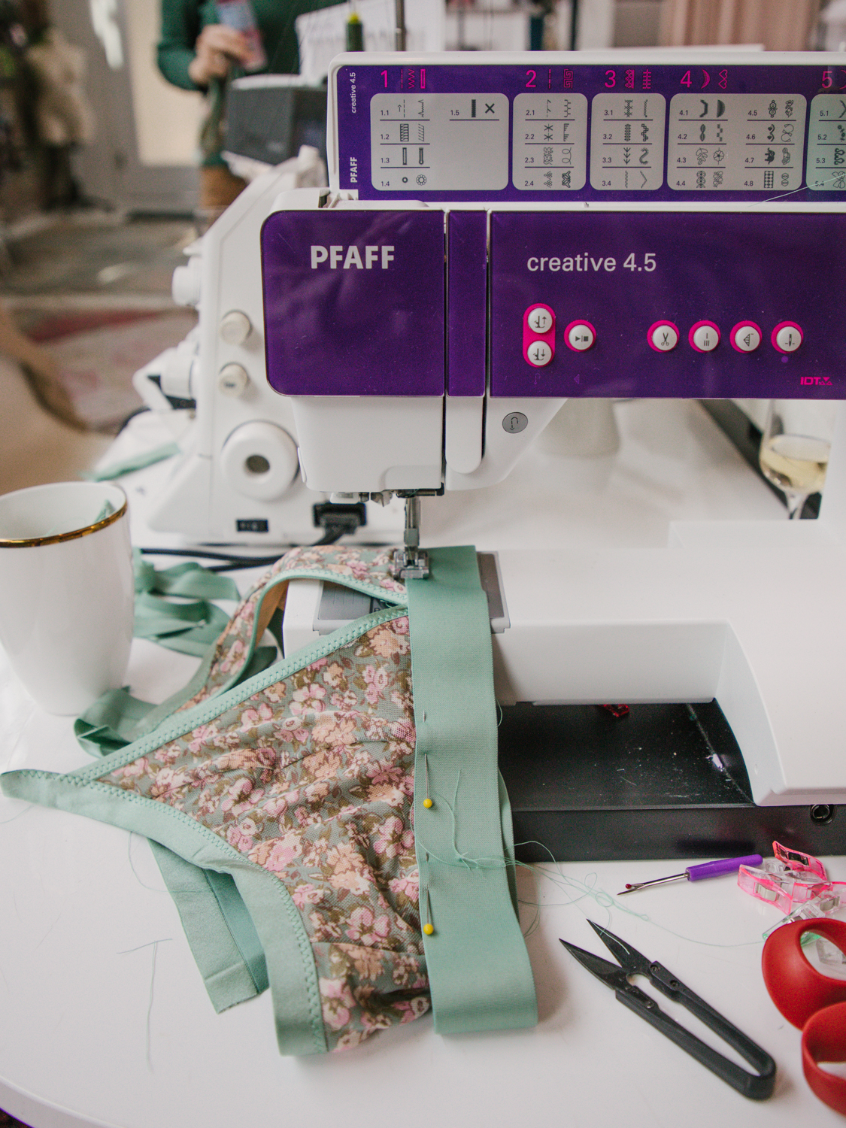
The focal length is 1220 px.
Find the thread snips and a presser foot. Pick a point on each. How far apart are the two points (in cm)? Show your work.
Thread snips: at (668, 1024), depth ~ 44.8 cm
Presser foot: at (410, 546), depth ~ 57.0 cm
Offset across the image ~ 20.2 cm
Depth offset = 57.0 - 44.8 = 12.2 cm
Straight-line distance = sqrt(offset across the image**2 + depth offset**2) = sqrt(20.2**2 + 12.2**2) = 23.6 cm
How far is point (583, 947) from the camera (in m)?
0.482
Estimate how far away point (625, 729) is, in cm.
55.8
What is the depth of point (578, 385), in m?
0.518
